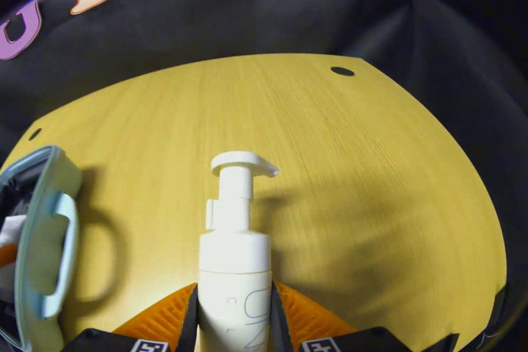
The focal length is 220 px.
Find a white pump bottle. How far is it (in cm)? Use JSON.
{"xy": [235, 287], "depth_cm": 10.9}
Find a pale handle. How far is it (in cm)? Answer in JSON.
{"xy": [70, 248], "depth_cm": 14.3}
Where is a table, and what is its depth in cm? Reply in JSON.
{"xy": [356, 180], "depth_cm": 21.6}
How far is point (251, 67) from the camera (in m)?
0.387
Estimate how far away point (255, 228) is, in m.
0.201
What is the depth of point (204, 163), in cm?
25.1
